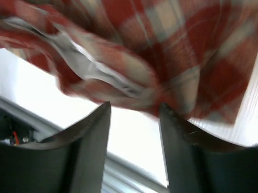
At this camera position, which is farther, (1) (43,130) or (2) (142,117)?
(1) (43,130)

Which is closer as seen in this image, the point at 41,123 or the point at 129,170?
the point at 129,170

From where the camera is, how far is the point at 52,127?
1.348ft

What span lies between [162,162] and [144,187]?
63 millimetres

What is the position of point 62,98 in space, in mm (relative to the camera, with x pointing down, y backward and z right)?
(5, -384, -142)

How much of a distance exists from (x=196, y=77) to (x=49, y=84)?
0.321 m

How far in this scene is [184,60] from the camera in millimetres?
209

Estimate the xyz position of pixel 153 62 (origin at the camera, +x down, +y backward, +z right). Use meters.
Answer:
(-0.045, -0.236, 0.031)

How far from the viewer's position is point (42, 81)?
412 millimetres

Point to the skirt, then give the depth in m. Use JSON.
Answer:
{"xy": [169, 43], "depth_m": 0.219}

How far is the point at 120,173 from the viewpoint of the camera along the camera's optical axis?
336 mm

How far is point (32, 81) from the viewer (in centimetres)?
43.1

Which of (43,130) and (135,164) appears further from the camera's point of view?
(43,130)

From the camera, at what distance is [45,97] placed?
1.356 feet

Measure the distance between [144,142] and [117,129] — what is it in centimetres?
5.5

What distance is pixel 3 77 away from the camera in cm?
49.5

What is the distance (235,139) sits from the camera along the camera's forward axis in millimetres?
232

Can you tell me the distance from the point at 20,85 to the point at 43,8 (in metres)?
0.254
